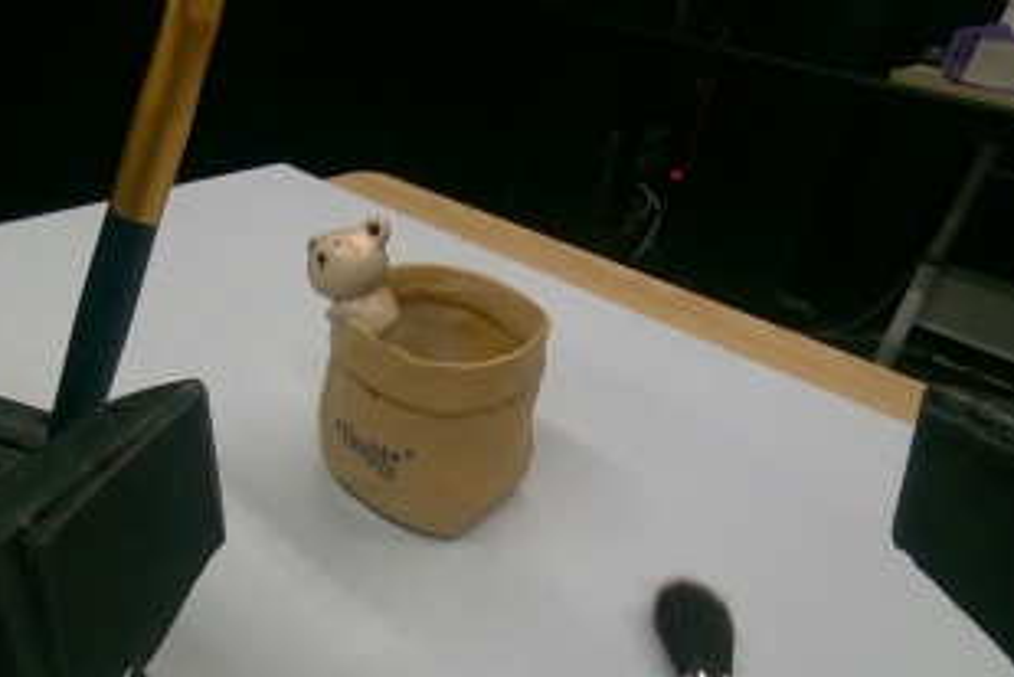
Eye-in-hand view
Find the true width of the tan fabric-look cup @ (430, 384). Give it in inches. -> Around 2.9 in
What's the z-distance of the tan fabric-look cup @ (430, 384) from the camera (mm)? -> Around 226 mm
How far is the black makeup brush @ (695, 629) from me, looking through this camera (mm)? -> Around 222 mm
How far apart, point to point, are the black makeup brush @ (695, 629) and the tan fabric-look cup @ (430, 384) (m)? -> Around 0.113 m
